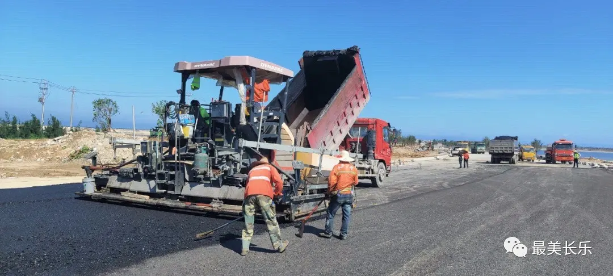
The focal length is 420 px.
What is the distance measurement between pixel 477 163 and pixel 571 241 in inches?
1177

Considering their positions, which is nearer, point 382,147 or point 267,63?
point 267,63

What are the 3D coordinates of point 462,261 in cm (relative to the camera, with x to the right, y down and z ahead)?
(192, 152, 517)

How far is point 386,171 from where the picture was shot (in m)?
14.8

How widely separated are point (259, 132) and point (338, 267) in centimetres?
295

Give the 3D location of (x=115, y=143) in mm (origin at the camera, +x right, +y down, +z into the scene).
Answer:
(-3993, 125, 8781)

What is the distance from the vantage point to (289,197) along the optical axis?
22.9 ft

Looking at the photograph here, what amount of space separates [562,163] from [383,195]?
3394cm

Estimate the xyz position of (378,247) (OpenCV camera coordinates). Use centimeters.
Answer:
(98, 149, 571)

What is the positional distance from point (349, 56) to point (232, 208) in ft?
18.4

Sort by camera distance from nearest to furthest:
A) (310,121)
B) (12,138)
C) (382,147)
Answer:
(310,121), (382,147), (12,138)

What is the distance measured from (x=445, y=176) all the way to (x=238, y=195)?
48.0 ft

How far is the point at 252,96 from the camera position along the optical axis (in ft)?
24.8

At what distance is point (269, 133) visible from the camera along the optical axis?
8.04m

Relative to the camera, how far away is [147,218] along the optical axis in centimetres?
730

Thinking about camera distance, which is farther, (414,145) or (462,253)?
(414,145)

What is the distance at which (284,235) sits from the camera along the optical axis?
6.33 metres

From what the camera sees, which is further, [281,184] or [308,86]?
[308,86]

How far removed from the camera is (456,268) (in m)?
4.87

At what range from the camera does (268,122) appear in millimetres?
7887

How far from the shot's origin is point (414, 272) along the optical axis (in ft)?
15.4

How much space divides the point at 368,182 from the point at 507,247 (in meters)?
9.94

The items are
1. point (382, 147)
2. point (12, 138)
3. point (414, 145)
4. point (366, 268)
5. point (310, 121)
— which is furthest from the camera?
point (414, 145)
